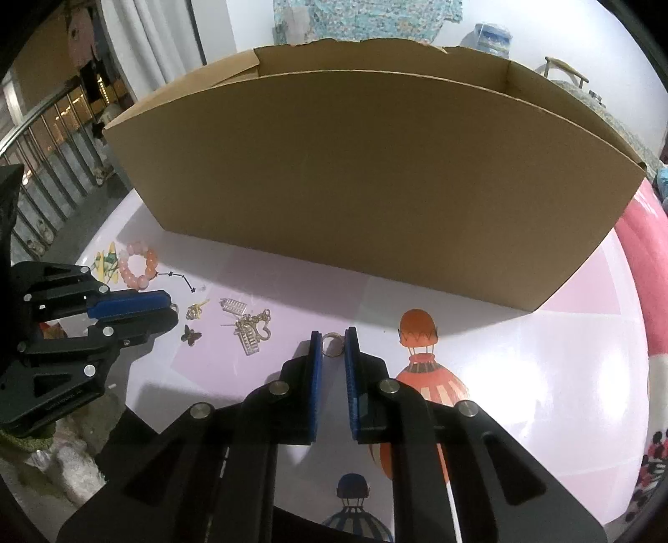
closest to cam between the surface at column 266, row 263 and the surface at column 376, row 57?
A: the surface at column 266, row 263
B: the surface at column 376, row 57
A
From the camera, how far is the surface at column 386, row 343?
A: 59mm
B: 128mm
B
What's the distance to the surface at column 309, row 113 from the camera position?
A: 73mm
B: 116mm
A
